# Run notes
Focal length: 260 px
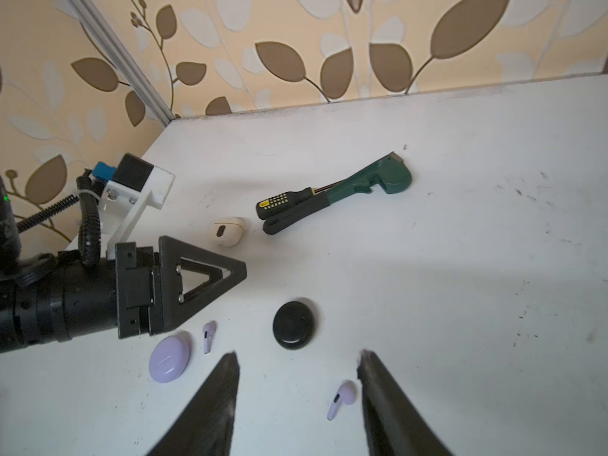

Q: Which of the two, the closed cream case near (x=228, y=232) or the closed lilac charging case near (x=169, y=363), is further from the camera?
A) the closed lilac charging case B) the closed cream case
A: B) the closed cream case
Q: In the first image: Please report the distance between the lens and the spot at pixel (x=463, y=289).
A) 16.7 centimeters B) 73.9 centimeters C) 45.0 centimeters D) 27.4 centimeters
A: D) 27.4 centimeters
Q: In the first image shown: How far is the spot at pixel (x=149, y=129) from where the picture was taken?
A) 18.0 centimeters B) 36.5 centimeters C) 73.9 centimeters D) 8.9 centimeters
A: C) 73.9 centimeters
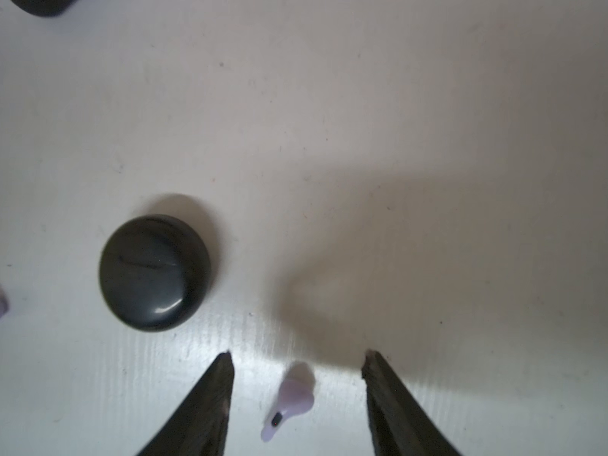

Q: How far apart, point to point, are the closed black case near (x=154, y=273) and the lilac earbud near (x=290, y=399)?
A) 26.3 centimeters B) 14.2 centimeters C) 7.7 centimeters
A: C) 7.7 centimeters
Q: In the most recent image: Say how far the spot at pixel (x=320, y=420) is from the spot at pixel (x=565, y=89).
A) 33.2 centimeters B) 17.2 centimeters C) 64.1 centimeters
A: B) 17.2 centimeters
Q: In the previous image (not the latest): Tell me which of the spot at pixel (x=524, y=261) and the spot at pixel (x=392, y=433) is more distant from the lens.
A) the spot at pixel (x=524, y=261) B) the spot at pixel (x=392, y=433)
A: A) the spot at pixel (x=524, y=261)
